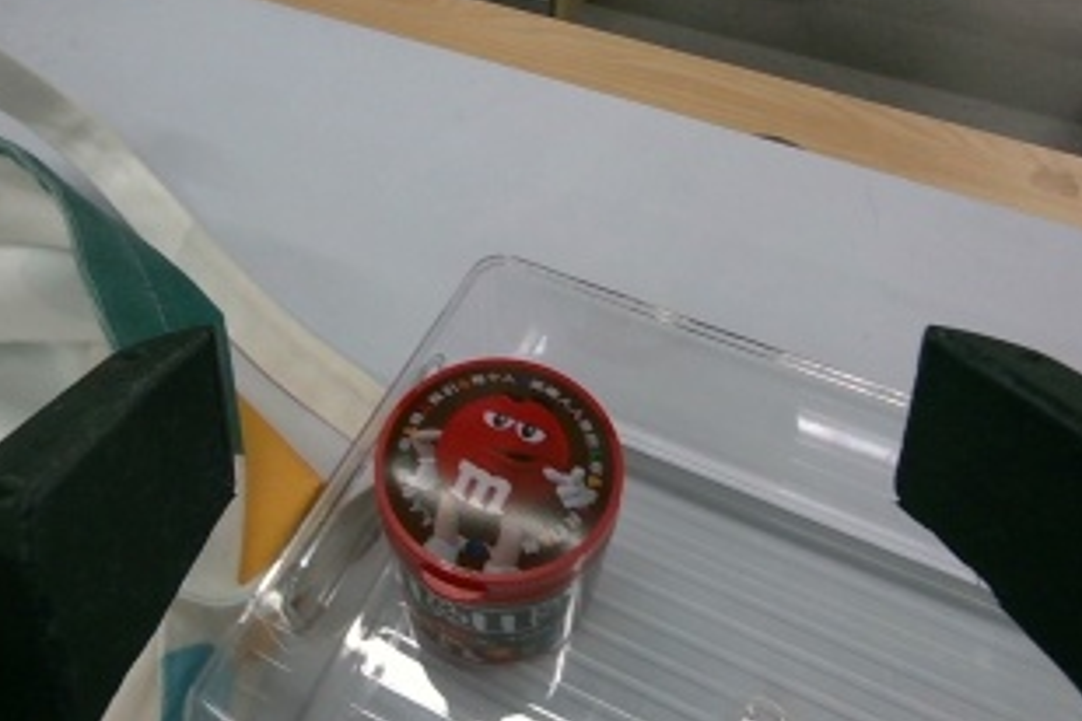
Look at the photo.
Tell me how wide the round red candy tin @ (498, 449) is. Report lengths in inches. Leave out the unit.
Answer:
2.3
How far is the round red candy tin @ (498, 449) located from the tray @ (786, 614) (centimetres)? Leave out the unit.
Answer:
12.5
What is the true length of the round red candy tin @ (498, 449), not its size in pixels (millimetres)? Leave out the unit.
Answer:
86
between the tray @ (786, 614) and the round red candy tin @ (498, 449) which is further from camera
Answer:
tray
